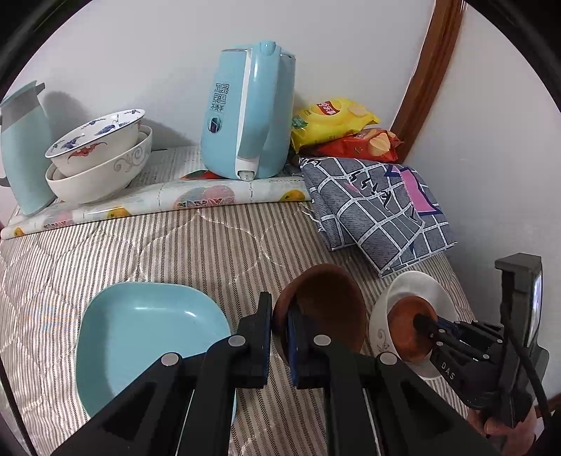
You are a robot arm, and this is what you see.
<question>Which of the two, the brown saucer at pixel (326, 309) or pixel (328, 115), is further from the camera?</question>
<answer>pixel (328, 115)</answer>
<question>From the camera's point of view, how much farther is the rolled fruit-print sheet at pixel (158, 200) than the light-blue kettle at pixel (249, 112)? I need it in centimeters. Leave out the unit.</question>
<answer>5.3</answer>
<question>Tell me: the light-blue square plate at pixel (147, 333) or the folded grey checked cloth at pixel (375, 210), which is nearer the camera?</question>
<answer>light-blue square plate</answer>
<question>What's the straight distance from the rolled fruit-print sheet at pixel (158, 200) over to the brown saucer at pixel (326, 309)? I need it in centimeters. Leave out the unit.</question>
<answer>23.3</answer>
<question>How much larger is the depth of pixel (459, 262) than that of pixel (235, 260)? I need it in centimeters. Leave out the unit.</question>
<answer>14.4</answer>
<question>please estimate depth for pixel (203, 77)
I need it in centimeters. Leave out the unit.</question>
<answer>28.2</answer>
